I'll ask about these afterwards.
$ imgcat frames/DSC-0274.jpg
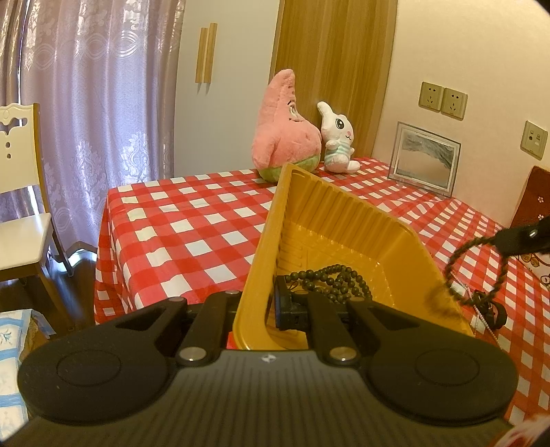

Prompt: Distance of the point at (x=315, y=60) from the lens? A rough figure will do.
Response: 556 millimetres

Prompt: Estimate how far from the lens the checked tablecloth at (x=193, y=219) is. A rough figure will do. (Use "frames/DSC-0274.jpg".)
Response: 370 millimetres

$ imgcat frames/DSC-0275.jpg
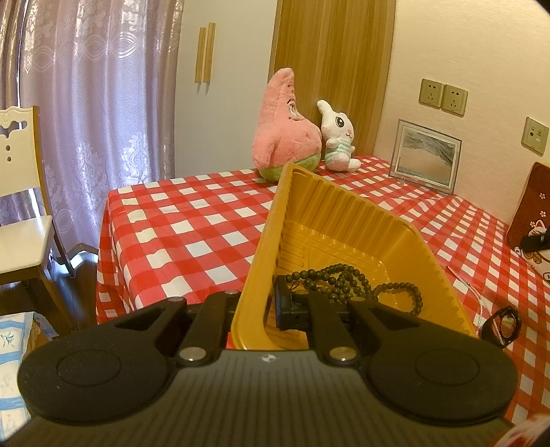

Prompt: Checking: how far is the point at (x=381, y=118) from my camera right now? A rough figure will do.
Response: 830 millimetres

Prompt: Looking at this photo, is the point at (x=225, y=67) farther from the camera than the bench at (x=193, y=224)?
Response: Yes

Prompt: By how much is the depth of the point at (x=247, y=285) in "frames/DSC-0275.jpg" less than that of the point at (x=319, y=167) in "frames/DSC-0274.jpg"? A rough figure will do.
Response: 547 millimetres

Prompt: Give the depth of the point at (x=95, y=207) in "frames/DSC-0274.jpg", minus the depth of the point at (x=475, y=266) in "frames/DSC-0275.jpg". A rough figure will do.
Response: 799 millimetres

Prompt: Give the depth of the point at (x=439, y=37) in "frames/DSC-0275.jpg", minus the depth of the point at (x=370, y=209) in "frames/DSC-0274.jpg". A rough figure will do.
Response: 216 millimetres

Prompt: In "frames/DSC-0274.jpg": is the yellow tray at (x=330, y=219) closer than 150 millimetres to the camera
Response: No

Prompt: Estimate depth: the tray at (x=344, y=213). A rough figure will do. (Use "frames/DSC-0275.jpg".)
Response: 324 millimetres

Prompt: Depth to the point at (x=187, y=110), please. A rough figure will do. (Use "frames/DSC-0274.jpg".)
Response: 992 millimetres

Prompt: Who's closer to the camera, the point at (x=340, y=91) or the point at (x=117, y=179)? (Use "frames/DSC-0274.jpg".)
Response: The point at (x=340, y=91)

